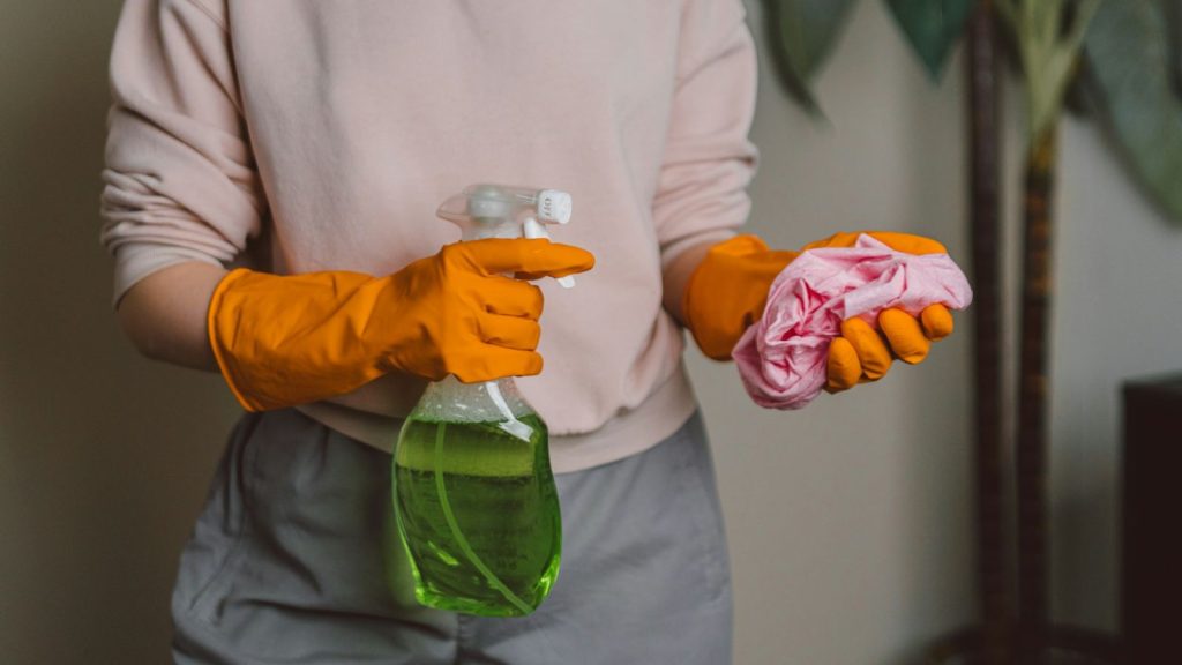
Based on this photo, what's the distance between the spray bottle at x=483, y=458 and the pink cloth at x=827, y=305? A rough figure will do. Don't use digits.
nine inches
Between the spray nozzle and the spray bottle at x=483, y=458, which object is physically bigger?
the spray bottle
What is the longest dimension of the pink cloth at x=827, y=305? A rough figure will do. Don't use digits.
six inches
